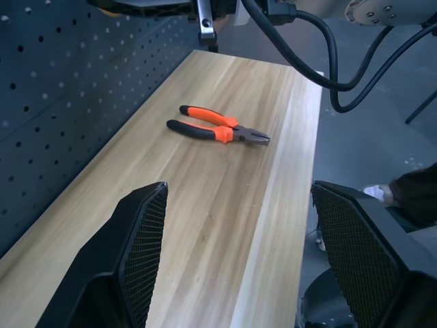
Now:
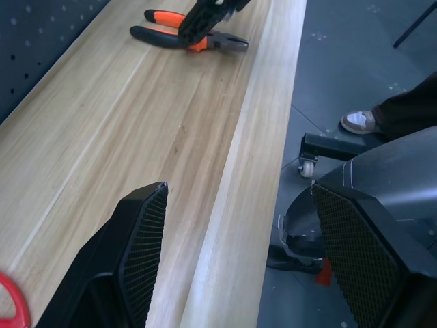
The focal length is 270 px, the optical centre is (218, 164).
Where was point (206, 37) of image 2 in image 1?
[232, 131]
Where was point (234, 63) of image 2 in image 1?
[257, 155]
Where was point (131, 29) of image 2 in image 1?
[168, 122]
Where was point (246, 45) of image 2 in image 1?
[268, 140]
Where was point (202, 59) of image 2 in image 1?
[228, 151]
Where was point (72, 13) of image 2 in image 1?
[119, 107]
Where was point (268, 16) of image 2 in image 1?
[286, 111]
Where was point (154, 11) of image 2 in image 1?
[188, 107]
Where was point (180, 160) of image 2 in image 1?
[207, 249]
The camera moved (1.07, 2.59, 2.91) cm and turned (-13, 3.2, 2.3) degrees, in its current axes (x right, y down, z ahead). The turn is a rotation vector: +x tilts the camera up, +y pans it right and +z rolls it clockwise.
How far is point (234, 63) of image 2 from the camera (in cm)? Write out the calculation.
Same point in image 1: (257, 155)
Lens distortion: small
With the camera's turn undone = (257, 155) rotated by (13, -3.2, -2.3) degrees = (241, 91)
Disparity in y = 91 - 63 = 28 px
Pixels from centre = 91 - 164 = -73 px
Depth = (focal length * move down - pixels from centre * move ahead) / disparity = (270 * 2.59 - (-73) * 2.91) / 28 = (699.3 - (-212.43)) / 28 = 911.73 / 28 = 32.6 cm
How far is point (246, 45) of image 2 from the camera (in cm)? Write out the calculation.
Same point in image 1: (268, 140)
Lens distortion: small
With the camera's turn undone = (268, 140) rotated by (13, -3.2, -2.3) degrees = (252, 75)
Disparity in y = 75 - 45 = 30 px
Pixels from centre = 75 - 164 = -89 px
Depth = (focal length * move down - pixels from centre * move ahead) / disparity = (270 * 2.59 - (-89) * 2.91) / 30 = (699.3 - (-258.99)) / 30 = 958.29 / 30 = 31.9 cm
